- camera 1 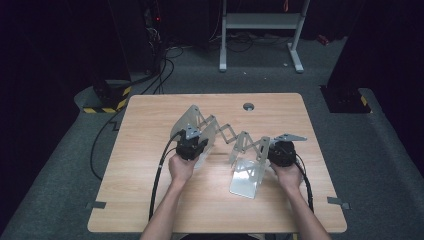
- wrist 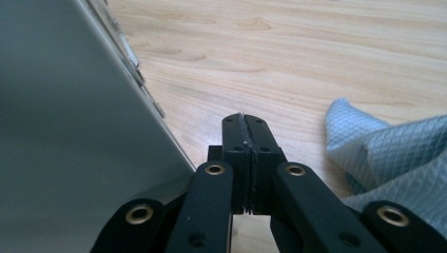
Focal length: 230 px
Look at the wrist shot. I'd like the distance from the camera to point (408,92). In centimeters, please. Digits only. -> 16.7
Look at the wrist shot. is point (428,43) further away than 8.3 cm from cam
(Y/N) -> Y.
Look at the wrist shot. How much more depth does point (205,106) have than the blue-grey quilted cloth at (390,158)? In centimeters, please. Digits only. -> 9.6
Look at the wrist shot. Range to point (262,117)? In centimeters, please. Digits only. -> 17.9
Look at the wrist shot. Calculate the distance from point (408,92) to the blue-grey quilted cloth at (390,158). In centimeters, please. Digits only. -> 9.9
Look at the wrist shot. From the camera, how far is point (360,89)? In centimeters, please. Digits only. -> 17.6
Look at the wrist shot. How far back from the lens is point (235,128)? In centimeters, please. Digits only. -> 9.8
